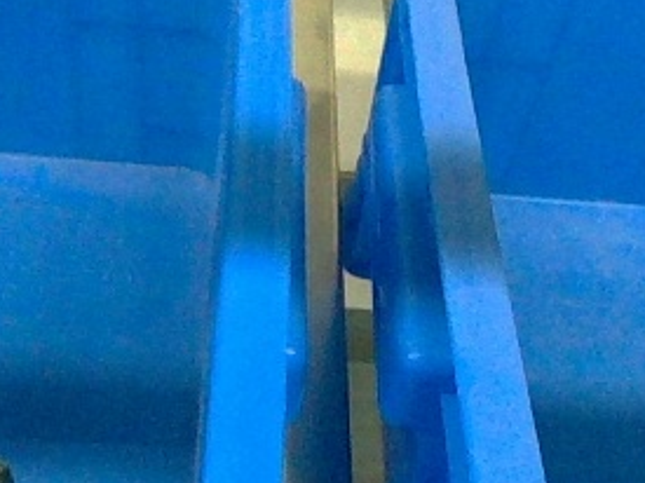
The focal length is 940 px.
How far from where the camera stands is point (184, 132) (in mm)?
424

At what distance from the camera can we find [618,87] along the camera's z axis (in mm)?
417

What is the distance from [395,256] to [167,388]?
14.9 cm

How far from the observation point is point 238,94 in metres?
0.26

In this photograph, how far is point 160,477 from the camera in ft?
1.13

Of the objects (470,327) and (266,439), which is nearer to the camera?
(266,439)

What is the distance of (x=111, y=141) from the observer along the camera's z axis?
429 mm

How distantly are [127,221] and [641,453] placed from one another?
24.0 cm

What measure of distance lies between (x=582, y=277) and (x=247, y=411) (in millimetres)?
290

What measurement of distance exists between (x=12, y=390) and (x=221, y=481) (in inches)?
8.34

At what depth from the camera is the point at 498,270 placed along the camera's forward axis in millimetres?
226

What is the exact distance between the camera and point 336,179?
0.45m

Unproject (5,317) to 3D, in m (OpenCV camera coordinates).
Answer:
(-0.129, 0.032, 0.383)

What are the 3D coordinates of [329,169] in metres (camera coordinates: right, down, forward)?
(0.003, -0.031, 0.437)

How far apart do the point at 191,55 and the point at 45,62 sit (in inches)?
2.38

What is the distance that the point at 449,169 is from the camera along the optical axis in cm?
25.0

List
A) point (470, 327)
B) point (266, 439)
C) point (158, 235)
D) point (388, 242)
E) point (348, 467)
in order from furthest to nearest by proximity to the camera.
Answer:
point (158, 235) > point (348, 467) > point (388, 242) > point (470, 327) > point (266, 439)

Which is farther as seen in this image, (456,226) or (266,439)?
(456,226)

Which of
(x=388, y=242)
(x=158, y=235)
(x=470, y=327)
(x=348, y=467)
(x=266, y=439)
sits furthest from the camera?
(x=158, y=235)

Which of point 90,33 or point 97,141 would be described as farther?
point 97,141

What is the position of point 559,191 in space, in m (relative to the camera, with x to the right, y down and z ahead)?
(0.115, -0.023, 0.467)

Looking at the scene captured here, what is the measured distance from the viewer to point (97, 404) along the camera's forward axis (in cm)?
36.1

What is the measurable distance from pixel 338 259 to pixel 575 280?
0.11 meters
